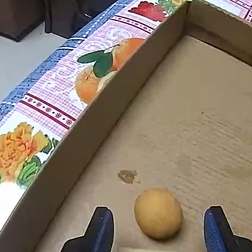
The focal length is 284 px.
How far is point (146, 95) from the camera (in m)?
0.210
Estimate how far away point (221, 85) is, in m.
0.229
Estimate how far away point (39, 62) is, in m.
1.227
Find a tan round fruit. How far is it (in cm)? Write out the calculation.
Location: (158, 213)
Edges: (135, 219), (182, 209)
Apparent size = √((182 - 135)² + (219 - 209)²) = 48 px
Actual size ≈ 2.6 cm
Distance = focal length × actual size / apparent size = 284 × 2.6 / 48 = 15.4 cm
